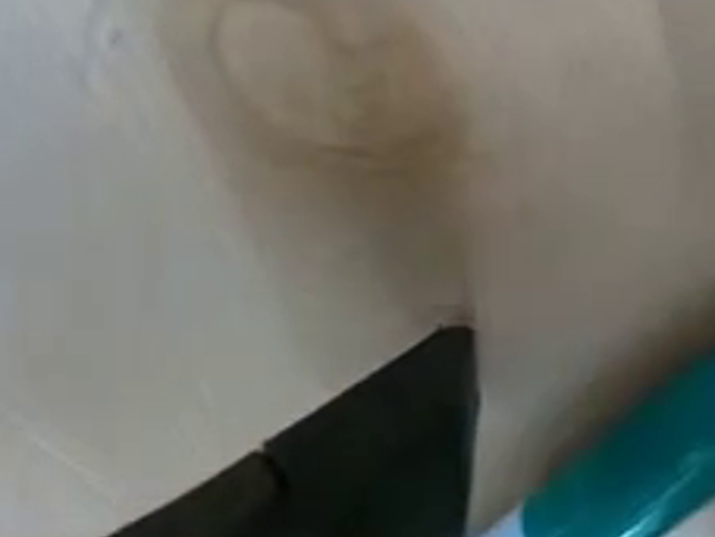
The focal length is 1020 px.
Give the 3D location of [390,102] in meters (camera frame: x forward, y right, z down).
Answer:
(0.099, 0.003, -0.016)

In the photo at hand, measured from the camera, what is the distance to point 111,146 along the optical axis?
0.109m

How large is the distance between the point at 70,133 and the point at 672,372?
0.067m

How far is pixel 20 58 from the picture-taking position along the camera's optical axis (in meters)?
0.106

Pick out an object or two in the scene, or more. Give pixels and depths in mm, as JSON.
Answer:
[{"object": "teal-capped marker", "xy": [669, 456], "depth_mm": 99}]

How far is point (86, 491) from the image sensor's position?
0.134m

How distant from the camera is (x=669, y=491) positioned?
10.0cm

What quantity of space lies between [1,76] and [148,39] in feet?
0.052

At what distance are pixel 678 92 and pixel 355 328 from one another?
4.4 centimetres

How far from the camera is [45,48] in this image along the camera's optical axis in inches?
4.12

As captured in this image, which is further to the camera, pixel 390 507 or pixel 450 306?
pixel 450 306

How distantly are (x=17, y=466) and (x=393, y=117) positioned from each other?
6.7 cm

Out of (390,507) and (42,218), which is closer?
(390,507)

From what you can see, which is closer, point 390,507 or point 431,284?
point 390,507

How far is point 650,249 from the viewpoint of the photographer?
0.332 ft

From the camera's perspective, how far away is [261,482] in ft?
0.245

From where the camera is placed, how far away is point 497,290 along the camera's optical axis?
0.352 ft

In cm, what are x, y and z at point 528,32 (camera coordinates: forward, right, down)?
(9.3, 1.6, -2.2)
